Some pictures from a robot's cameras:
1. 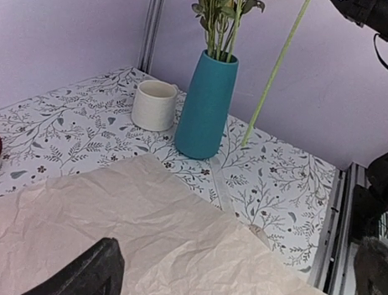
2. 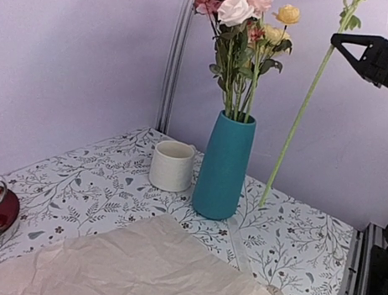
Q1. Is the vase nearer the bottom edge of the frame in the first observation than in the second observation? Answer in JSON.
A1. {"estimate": "no"}

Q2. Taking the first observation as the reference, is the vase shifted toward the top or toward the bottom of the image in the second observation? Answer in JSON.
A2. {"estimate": "toward the bottom"}

